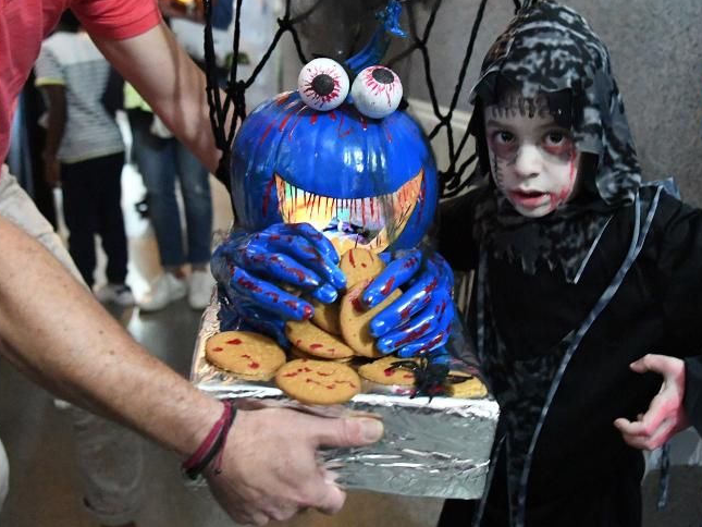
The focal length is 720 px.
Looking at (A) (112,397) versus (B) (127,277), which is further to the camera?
(B) (127,277)

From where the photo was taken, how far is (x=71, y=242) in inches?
88.9

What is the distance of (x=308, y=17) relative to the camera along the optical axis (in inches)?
35.3

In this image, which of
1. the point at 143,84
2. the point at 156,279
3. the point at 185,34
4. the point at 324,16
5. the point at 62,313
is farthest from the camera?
the point at 156,279

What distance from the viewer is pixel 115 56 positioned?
3.71 feet

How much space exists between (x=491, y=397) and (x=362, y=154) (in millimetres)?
294

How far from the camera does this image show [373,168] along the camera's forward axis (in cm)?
80

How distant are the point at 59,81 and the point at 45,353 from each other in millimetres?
1525

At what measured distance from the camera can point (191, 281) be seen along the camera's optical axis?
2.49m

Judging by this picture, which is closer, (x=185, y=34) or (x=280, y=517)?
(x=280, y=517)

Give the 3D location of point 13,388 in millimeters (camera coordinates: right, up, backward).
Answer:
(-913, -337, -1973)

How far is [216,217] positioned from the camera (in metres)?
3.20

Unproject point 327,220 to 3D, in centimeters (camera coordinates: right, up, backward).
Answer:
(-3, 5, -81)

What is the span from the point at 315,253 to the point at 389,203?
0.38 ft

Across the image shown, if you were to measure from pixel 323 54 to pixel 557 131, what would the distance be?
32 centimetres

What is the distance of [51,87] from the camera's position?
202 centimetres

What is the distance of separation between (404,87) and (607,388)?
451 millimetres

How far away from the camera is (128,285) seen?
253 cm

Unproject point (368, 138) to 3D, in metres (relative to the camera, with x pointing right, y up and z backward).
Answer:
(0.02, 0.14, -0.80)

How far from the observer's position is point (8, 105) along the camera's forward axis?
0.99 m

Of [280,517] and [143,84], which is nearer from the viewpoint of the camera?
[280,517]

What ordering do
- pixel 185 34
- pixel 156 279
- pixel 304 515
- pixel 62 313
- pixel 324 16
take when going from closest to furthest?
pixel 62 313 < pixel 324 16 < pixel 304 515 < pixel 185 34 < pixel 156 279

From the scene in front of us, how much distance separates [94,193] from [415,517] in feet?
4.45
